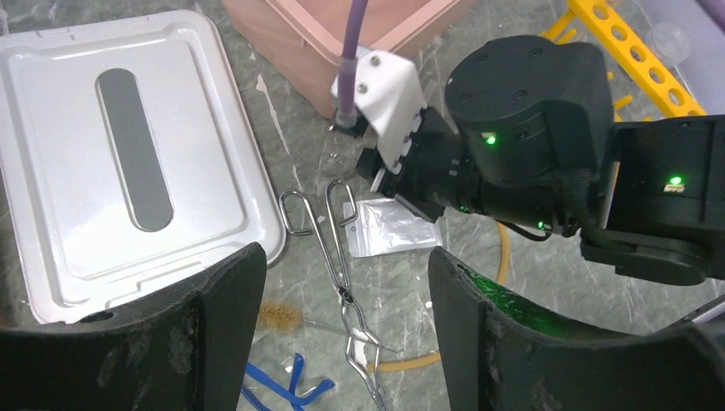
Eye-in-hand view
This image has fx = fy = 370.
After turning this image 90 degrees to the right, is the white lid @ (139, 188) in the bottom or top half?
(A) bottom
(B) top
(B) top

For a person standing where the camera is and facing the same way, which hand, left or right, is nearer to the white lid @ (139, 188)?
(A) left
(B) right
(A) left

